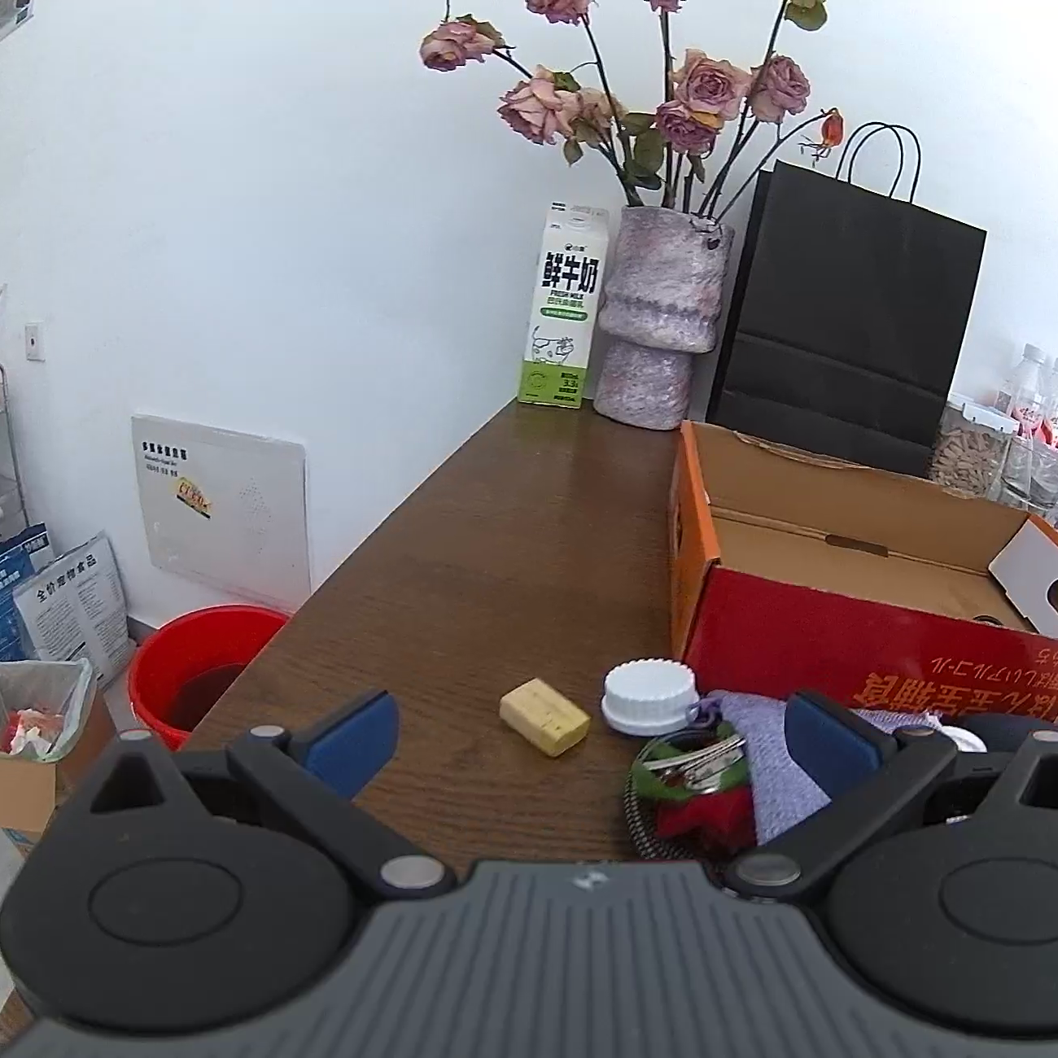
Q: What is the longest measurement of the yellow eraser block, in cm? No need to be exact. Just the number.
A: 3
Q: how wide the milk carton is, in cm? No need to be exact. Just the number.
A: 7
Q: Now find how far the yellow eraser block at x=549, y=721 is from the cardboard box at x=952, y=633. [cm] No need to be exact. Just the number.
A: 18
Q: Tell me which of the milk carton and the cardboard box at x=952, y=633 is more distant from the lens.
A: milk carton
